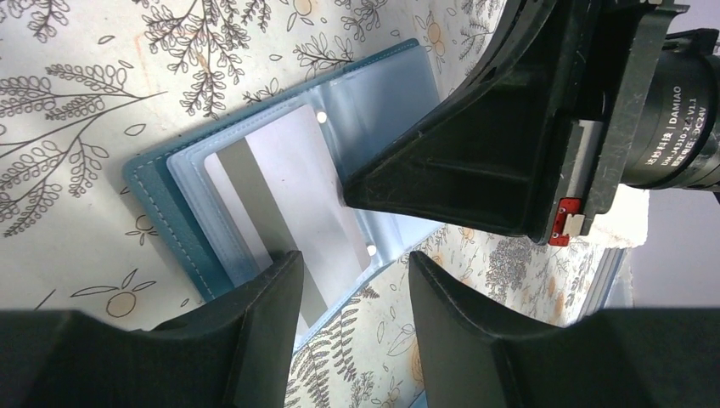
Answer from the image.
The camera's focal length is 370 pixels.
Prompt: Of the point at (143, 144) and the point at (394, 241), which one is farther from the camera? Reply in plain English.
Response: Given the point at (394, 241) and the point at (143, 144), the farther one from the lens is the point at (394, 241).

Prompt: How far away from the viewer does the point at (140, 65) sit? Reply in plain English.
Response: From the viewpoint of this photo, the point at (140, 65) is 11.7 centimetres away.

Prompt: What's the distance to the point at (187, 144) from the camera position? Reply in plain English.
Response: The distance between the lens and the point at (187, 144) is 12.5 centimetres.

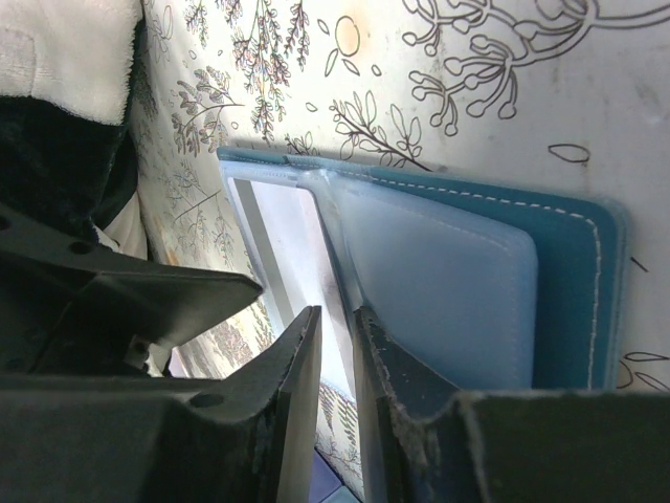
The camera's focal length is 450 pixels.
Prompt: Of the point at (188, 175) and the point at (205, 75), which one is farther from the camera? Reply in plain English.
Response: Given the point at (205, 75) and the point at (188, 175), the farther one from the lens is the point at (188, 175).

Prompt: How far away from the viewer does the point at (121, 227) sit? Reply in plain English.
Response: From the viewpoint of this photo, the point at (121, 227) is 40.9 centimetres away.

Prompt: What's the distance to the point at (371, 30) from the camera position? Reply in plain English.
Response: The distance between the lens and the point at (371, 30) is 9.9 centimetres.

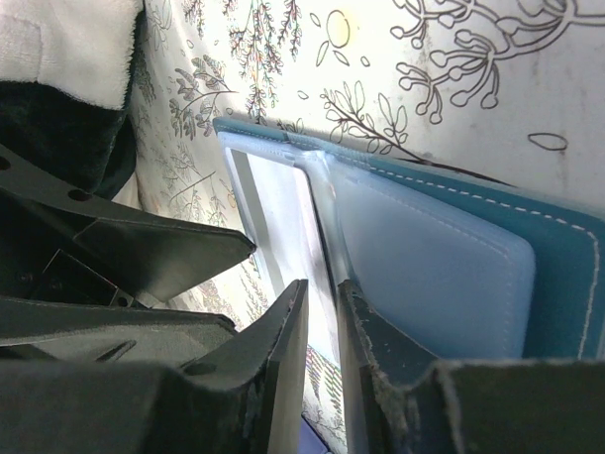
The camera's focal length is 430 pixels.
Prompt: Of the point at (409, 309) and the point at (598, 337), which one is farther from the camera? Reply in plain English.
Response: Given the point at (598, 337) and the point at (409, 309), the farther one from the lens is the point at (409, 309).

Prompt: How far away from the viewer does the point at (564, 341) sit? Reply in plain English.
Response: From the viewpoint of this photo, the point at (564, 341) is 8.1 centimetres away.

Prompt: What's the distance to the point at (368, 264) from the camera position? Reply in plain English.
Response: The distance between the lens and the point at (368, 264) is 12.5 centimetres.

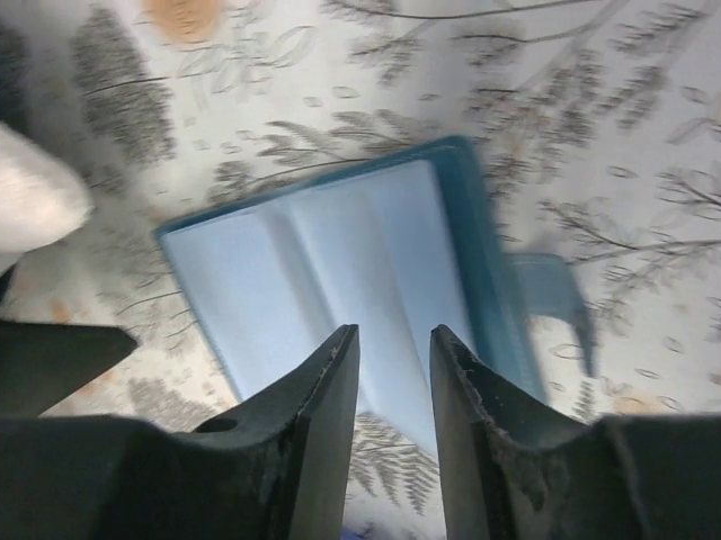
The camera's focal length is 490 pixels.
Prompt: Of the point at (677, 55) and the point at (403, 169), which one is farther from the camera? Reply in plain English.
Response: Given the point at (403, 169) and the point at (677, 55), the farther one from the lens is the point at (403, 169).

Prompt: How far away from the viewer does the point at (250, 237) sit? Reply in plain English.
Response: From the viewpoint of this photo, the point at (250, 237) is 20.6 centimetres away.

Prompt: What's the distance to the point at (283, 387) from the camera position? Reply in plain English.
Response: The distance between the lens and the point at (283, 387) is 9.6 centimetres.

